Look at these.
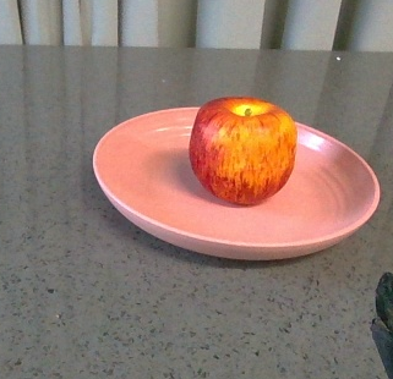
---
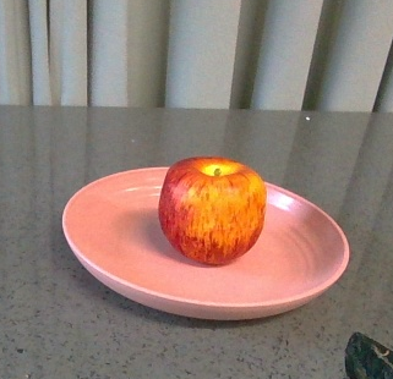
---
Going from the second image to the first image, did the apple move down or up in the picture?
up
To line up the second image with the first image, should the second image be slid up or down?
up
